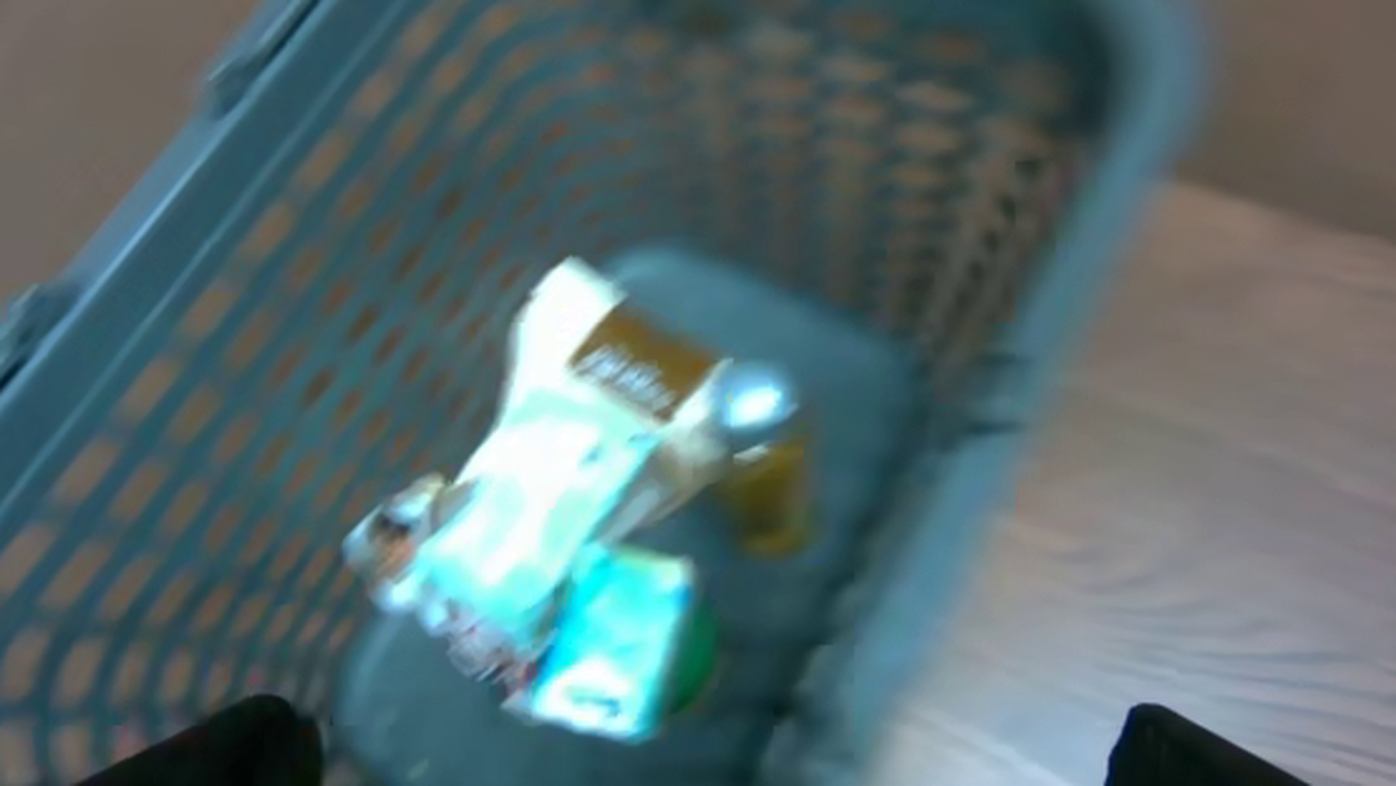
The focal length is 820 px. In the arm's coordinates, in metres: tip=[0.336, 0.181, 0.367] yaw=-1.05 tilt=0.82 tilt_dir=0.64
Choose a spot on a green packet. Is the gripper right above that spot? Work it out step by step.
Green packet: at (618, 648)
Going straight down, the gripper lands at: (780, 760)
Offset right in the image ≈ -0.059 m
Offset up in the image ≈ 0.041 m
Image right, in the arm's axes = (cos(yaw), sin(yaw)) = (cos(-1.05), sin(-1.05)) = (0.498, -0.867)
Image up, in the arm's axes = (-sin(yaw), cos(yaw)) = (0.867, 0.498)
Move = offset right * image right + offset up * image up = -0.059 * (0.498, -0.867) + 0.041 * (0.867, 0.498) = (0.006, 0.072) m
Goal = tip + move = (0.336, 0.181) + (0.006, 0.072) = (0.342, 0.253) m
Distance to move = sqrt(0.006^2 + 0.072^2) = 0.072 m
Lined up (within 0.02 m)? 0.072 >= 0.02, so no
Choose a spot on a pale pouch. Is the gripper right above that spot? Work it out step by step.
Pale pouch: at (548, 454)
Going straight down, the gripper lands at: (780, 760)
Offset right in the image ≈ -0.115 m
Offset up in the image ≈ 0.149 m
Image right, in the arm's axes = (cos(yaw), sin(yaw)) = (cos(-1.05), sin(-1.05)) = (0.498, -0.867)
Image up, in the arm's axes = (-sin(yaw), cos(yaw)) = (0.867, 0.498)
Move = offset right * image right + offset up * image up = -0.115 * (0.498, -0.867) + 0.149 * (0.867, 0.498) = (0.072, 0.174) m
Goal = tip + move = (0.336, 0.181) + (0.072, 0.174) = (0.408, 0.355) m
Distance to move = sqrt(0.072^2 + 0.174^2) = 0.188 m
Lined up (within 0.02 m)? 0.188 >= 0.02, so no
